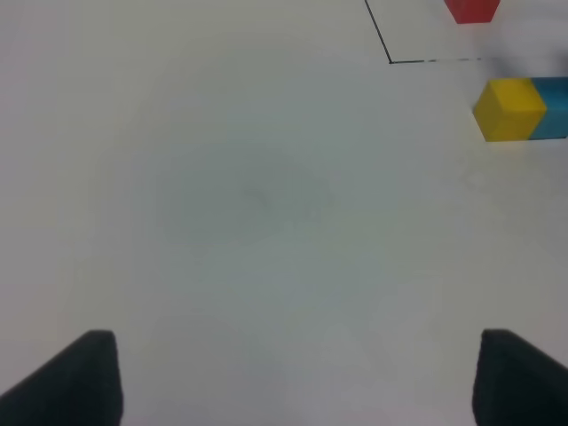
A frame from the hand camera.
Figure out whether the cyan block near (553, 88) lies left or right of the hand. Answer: Right
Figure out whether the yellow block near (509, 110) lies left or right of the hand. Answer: Right
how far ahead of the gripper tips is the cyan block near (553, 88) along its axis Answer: About 13.6 in
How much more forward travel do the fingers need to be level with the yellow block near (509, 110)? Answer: About 13.0 in
